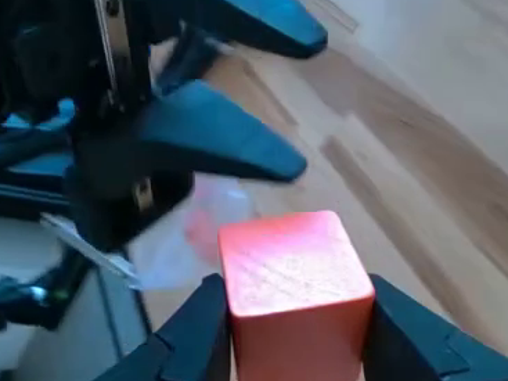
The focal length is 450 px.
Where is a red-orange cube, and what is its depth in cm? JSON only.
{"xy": [292, 294], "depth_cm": 9.0}
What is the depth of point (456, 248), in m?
0.300
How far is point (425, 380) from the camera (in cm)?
6.6
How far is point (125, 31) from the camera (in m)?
0.153
